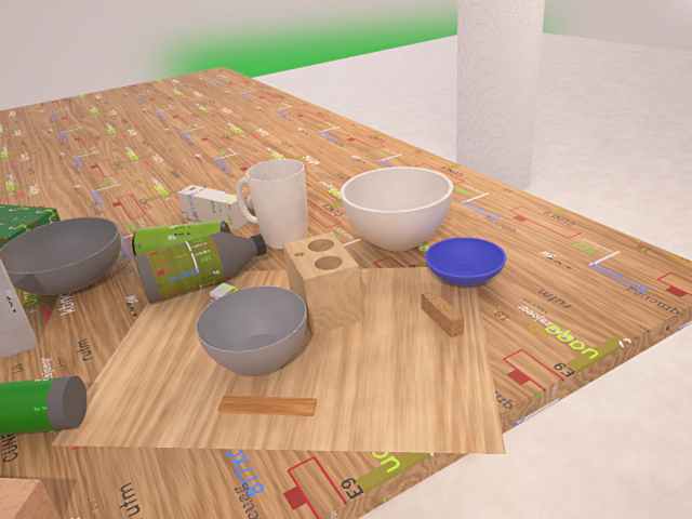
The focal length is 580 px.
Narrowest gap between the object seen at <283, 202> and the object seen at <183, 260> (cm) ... 3
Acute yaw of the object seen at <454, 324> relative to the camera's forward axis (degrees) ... 21
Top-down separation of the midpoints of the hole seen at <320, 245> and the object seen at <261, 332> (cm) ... 13
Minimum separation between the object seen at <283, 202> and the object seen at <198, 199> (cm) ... 2
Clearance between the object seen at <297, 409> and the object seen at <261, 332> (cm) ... 2
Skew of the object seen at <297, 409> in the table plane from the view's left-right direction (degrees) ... 8
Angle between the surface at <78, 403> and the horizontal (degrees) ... 90
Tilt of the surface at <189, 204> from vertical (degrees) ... 0
